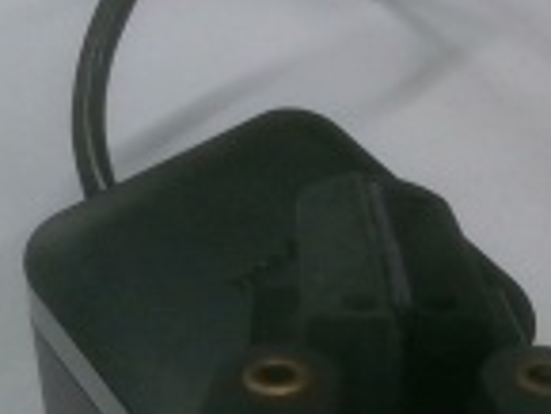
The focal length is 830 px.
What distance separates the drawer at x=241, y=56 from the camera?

The camera can't see the drawer from here.

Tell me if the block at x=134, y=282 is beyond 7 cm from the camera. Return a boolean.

True

